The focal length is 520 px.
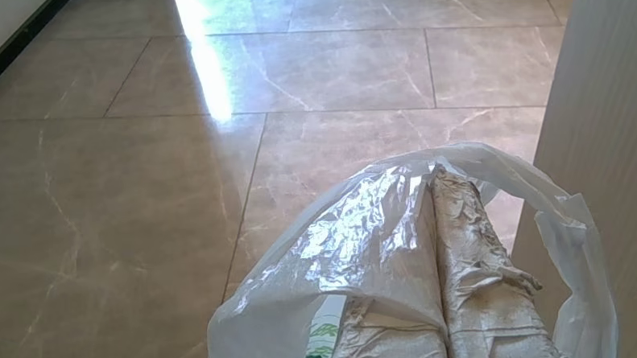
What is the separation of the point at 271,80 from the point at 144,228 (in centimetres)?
55.5

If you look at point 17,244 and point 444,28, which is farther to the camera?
point 444,28

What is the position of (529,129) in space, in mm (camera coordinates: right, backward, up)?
(483, -1160, 115)

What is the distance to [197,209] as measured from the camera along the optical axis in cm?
107.1

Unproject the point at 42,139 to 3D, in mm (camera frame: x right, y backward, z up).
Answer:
(-637, -1303, 88)

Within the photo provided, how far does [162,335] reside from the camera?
85.6 centimetres

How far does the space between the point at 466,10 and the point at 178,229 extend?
3.686 ft

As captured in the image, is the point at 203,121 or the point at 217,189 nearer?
the point at 217,189

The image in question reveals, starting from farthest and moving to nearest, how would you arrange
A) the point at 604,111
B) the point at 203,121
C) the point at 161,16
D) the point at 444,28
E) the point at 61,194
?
the point at 161,16 > the point at 444,28 > the point at 203,121 > the point at 61,194 > the point at 604,111

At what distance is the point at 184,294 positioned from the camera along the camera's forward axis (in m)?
0.913

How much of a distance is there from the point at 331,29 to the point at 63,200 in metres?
0.879

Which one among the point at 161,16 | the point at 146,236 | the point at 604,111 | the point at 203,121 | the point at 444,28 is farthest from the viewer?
the point at 161,16

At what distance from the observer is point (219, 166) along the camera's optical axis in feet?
3.827

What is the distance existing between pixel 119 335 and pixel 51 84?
0.881 m

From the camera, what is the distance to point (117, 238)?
103.3 centimetres

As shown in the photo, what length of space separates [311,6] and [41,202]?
3.281 ft

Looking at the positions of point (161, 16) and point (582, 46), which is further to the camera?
point (161, 16)

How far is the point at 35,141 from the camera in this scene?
1.300m

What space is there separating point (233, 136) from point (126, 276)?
1.373ft

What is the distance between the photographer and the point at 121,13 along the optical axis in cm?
179.6

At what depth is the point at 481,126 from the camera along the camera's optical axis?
1183 mm

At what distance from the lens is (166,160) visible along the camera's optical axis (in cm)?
119.9

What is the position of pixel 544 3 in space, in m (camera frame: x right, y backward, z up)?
(0.716, -1.620, 0.557)
